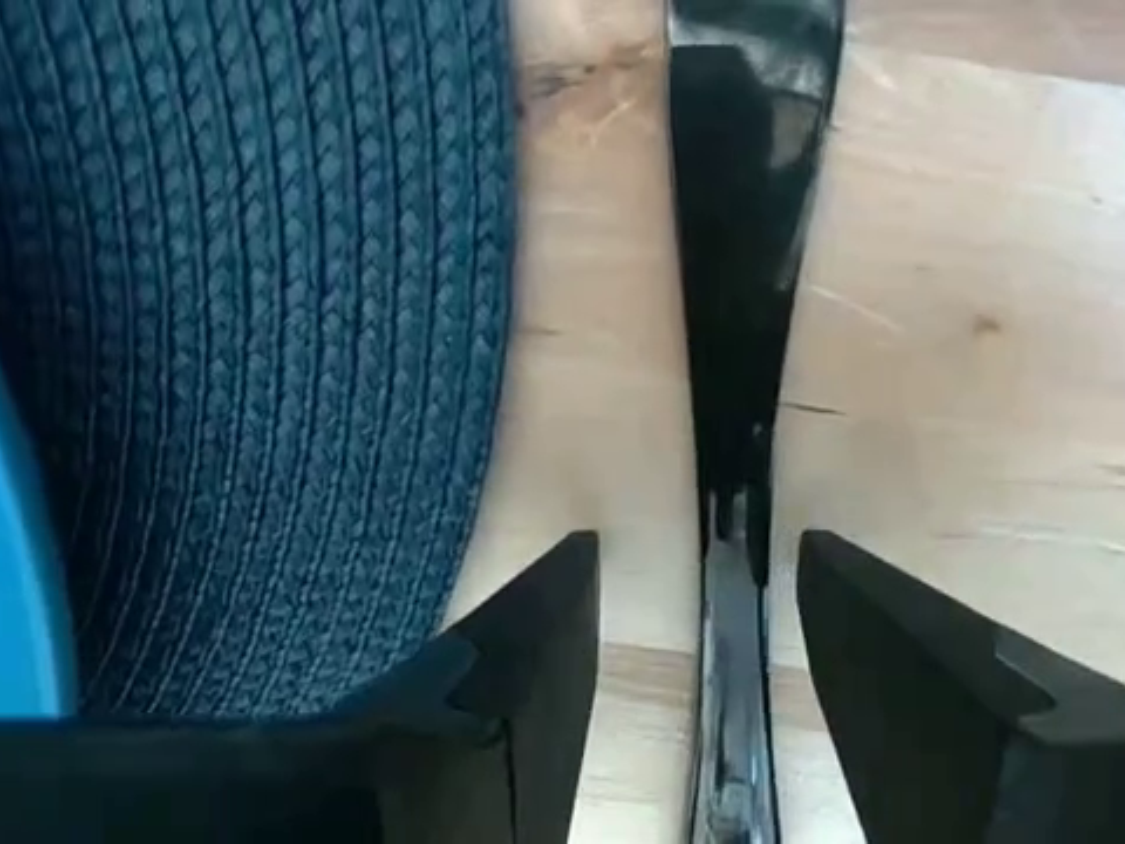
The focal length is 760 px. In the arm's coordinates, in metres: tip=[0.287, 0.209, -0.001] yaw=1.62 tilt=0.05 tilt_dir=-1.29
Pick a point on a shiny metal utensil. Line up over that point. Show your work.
Shiny metal utensil: pixel (753, 48)
Going straight down, the gripper lands at: (699, 552)
Offset right in the image: about 0.004 m
Offset up in the image: about 0.066 m
Image right, in the arm's axes = (cos(yaw), sin(yaw)) = (cos(1.62), sin(1.62)) = (-0.049, 0.999)
Image up, in the arm's axes = (-sin(yaw), cos(yaw)) = (-0.999, -0.049)
Move = offset right * image right + offset up * image up = 0.004 * (-0.049, 0.999) + 0.066 * (-0.999, -0.049) = (-0.066, 0.001) m
Goal = tip + move = (0.287, 0.209) + (-0.066, 0.001) = (0.221, 0.210) m
Length of the move = sqrt((-0.066)^2 + 0.001^2) = 0.066 m
Lined up to begin with (within 0.02 m)? 0.066 >= 0.02, so no
